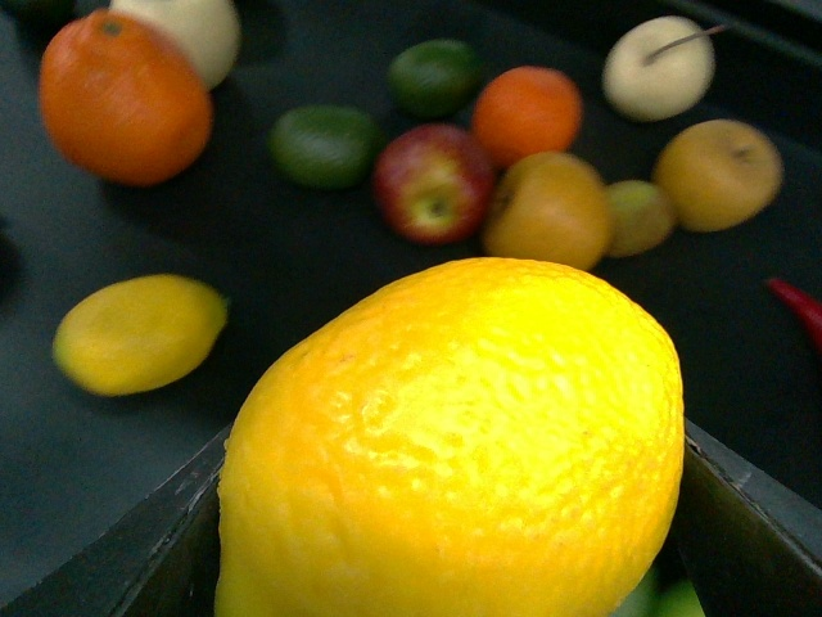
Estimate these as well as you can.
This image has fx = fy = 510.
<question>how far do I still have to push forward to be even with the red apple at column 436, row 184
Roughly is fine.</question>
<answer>Roughly 241 mm.</answer>
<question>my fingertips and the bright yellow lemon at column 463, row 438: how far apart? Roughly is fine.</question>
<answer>Roughly 39 mm.</answer>
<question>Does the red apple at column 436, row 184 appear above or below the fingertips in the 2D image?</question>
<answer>Above.</answer>
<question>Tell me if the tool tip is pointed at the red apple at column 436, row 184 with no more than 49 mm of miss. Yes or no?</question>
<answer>Yes.</answer>
